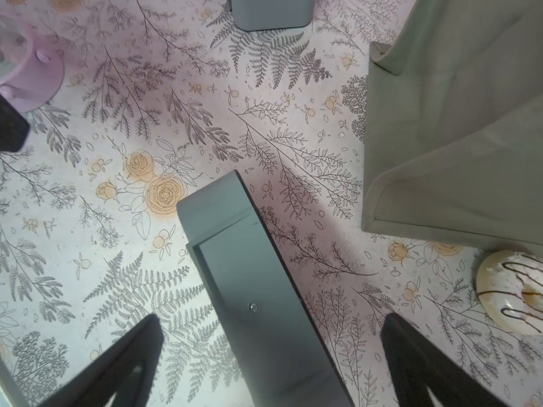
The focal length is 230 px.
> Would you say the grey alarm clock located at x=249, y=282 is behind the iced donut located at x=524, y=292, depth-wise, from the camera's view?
no
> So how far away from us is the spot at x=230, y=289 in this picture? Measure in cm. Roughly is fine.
12 cm
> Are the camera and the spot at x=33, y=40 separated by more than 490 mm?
no
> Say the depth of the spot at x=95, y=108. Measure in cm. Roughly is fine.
24 cm
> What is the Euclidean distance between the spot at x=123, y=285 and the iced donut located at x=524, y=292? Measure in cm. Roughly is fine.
38 cm
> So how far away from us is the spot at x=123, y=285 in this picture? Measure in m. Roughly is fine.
0.21 m
